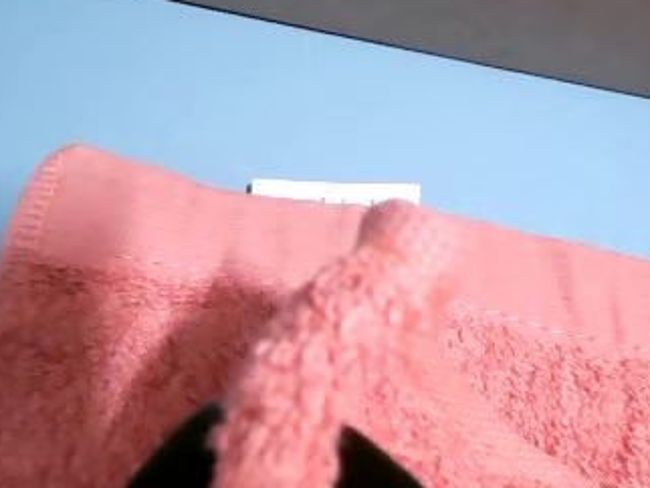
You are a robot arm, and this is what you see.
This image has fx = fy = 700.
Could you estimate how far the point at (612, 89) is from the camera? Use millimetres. 136 millimetres.
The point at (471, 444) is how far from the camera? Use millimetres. 108 millimetres.
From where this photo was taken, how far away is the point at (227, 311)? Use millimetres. 115 millimetres.
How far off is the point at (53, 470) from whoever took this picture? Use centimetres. 10.4 centimetres.
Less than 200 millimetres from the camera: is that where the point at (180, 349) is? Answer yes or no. Yes.
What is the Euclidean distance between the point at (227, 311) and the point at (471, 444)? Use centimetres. 4.4 centimetres.
